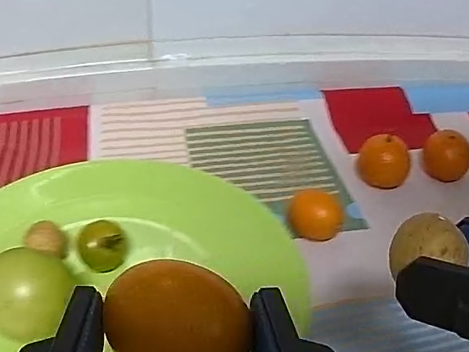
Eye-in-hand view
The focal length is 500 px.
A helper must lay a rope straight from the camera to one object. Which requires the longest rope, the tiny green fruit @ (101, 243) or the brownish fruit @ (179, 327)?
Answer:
the tiny green fruit
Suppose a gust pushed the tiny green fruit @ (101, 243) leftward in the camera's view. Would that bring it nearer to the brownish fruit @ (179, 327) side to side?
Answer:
no
